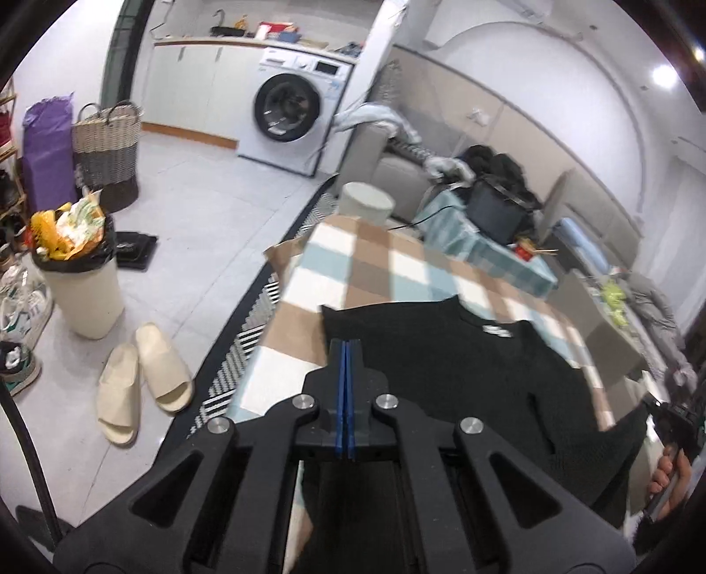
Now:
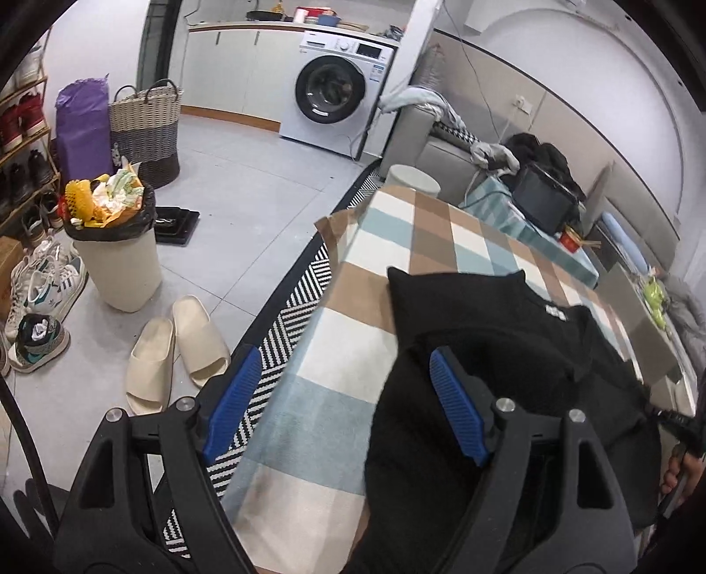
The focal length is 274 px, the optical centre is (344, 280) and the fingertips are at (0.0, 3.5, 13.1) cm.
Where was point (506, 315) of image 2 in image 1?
[439, 338]
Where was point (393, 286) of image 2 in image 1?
[325, 321]
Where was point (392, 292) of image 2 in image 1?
[324, 327]
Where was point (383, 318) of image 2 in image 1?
[315, 352]
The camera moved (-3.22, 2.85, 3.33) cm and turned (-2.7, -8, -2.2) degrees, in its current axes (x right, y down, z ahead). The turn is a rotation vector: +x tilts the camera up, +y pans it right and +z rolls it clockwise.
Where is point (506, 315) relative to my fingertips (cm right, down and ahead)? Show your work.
In image 1: (439, 338)
Lens distortion: too large to triangulate
Depth: about 30.0 cm
Right of the camera: about 20.5 cm
Down from the camera: about 4.3 cm
Offset = (right, down, depth) - fingertips = (20.5, 4.3, 30.0) - (0.0, 3.5, 13.1) = (20.5, 0.8, 16.9) cm
Would the fingertips close on that exact spot? no
